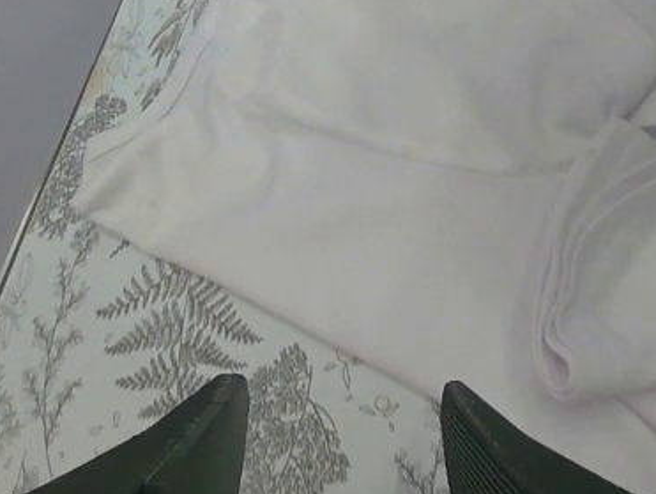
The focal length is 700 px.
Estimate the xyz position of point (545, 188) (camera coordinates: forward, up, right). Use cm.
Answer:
(25.9, 2.1, 8.1)

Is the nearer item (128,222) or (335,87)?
(335,87)

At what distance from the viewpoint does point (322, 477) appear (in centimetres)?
26.0

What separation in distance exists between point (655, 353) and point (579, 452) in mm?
42

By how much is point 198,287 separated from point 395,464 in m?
0.120

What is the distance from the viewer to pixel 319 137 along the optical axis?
0.308 m

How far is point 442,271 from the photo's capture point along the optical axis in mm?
265

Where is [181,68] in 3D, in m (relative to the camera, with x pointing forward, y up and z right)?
(0.355, 0.088, -0.073)

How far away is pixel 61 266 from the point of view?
0.350m

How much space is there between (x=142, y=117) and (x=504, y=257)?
19.8 centimetres

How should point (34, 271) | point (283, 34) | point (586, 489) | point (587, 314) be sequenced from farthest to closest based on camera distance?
point (34, 271)
point (283, 34)
point (587, 314)
point (586, 489)

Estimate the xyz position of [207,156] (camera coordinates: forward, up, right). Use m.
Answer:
(0.330, 0.041, -0.056)

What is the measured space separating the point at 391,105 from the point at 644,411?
0.514 feet

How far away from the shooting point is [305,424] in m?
0.270

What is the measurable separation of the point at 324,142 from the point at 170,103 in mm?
92

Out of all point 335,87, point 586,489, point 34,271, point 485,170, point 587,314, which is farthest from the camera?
point 34,271

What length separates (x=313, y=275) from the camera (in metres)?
0.288

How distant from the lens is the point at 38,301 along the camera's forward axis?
350 millimetres

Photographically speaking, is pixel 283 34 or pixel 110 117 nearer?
pixel 283 34

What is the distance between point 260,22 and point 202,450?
274mm

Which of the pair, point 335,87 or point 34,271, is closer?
point 335,87

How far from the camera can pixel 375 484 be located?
0.251 meters

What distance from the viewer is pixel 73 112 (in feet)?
1.291
